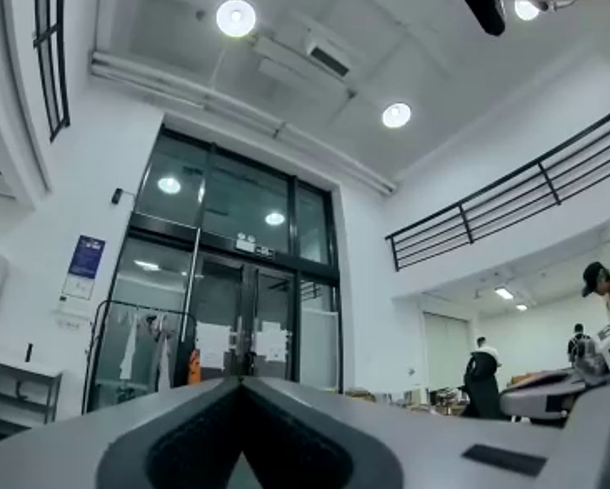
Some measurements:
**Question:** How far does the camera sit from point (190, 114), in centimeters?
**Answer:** About 343.2 cm.

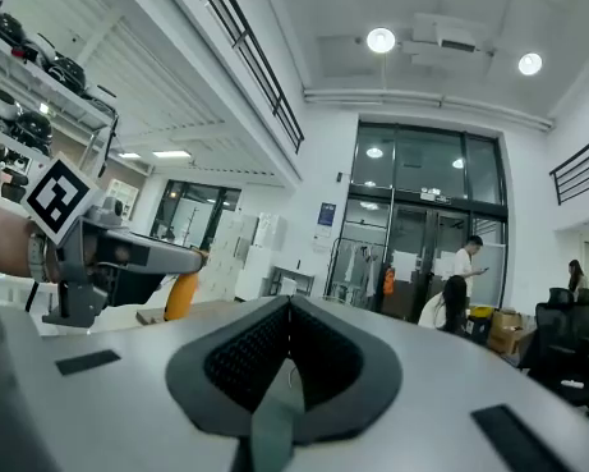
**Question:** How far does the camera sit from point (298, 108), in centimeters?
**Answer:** About 369.9 cm.

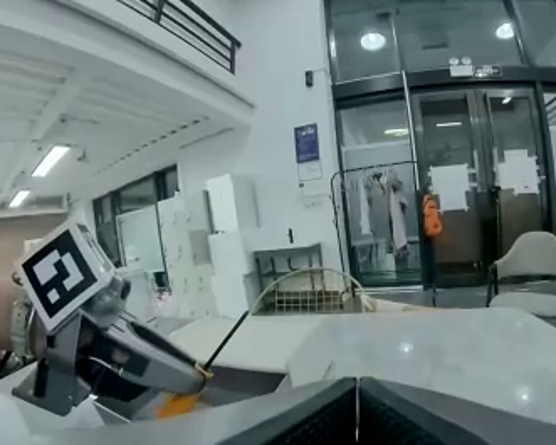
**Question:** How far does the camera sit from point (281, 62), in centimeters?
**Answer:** About 312.6 cm.

